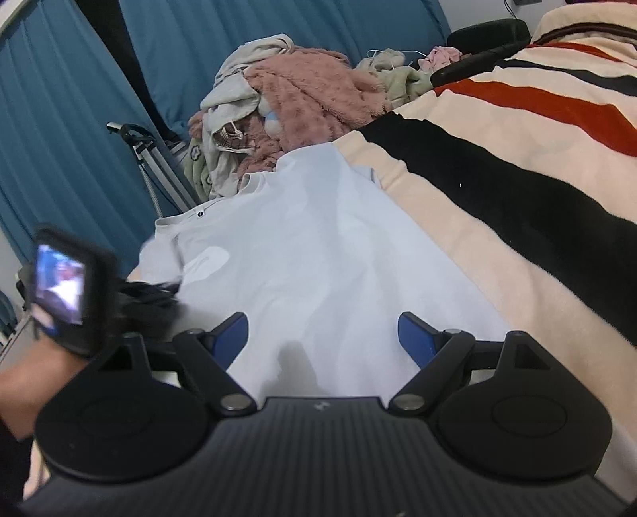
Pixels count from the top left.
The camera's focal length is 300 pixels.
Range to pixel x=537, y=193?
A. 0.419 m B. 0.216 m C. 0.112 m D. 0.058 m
B
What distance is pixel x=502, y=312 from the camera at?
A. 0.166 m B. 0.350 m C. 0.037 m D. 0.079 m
A
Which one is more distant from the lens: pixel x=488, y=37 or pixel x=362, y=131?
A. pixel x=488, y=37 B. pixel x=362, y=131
A
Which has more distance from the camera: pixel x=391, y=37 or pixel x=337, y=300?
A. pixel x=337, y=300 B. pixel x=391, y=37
B
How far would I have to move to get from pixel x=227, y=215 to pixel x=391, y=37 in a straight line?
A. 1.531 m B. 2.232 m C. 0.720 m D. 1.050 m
A
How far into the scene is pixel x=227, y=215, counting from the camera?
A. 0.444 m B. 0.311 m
A
